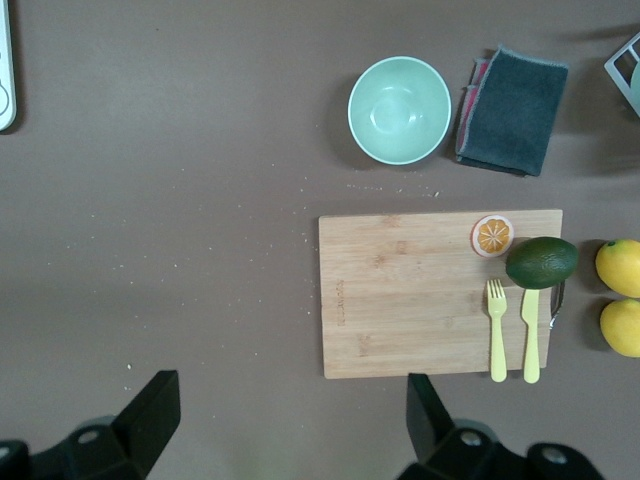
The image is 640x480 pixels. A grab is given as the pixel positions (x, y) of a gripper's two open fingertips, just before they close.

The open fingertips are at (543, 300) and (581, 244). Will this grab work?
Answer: No

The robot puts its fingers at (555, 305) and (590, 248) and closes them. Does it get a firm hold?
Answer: No

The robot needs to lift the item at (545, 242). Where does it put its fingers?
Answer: [[526, 293], [552, 230]]

